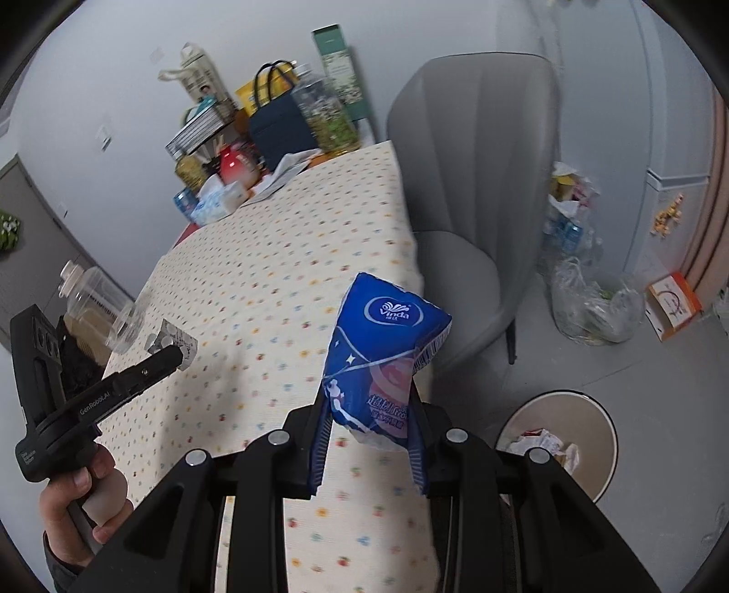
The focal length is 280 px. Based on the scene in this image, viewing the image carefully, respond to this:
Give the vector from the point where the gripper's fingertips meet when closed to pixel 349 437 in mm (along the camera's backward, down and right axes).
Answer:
(-52, 50, -12)

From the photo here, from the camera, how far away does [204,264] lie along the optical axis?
46.1 centimetres

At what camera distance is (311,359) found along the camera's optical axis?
9.22 inches

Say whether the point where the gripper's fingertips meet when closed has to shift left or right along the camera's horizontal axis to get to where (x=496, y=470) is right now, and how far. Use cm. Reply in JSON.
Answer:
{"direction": "right", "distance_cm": 3.6}

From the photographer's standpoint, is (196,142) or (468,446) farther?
(196,142)

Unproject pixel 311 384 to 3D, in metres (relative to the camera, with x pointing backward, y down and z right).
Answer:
(-0.219, 0.058, -0.043)

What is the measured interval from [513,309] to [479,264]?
0.487 ft

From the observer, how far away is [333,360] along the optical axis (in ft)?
0.356

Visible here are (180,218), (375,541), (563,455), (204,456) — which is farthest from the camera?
(180,218)

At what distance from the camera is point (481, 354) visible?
92.2 centimetres

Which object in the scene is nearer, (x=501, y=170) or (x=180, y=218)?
(x=501, y=170)

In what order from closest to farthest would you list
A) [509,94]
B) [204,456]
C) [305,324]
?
[204,456] → [305,324] → [509,94]

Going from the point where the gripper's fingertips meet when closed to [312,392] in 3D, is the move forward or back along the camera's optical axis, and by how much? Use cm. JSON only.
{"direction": "forward", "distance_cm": 8.4}

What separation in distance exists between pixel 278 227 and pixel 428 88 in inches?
18.79

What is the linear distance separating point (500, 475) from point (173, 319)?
486 millimetres

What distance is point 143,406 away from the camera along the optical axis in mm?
292

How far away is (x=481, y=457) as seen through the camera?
6.6 centimetres

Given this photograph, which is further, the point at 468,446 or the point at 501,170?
the point at 501,170

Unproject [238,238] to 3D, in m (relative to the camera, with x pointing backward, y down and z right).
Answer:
(-0.459, -0.135, -0.228)

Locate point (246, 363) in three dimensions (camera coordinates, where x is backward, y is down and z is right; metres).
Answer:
(-0.262, 0.051, -0.119)

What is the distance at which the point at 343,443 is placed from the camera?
0.179 metres

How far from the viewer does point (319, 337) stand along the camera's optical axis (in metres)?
0.245

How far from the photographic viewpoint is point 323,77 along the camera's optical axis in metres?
0.409

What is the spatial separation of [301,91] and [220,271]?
388 mm

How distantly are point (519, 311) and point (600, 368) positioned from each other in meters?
0.391

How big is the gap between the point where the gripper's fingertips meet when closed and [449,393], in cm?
84.5

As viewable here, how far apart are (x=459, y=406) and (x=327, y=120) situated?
884 mm
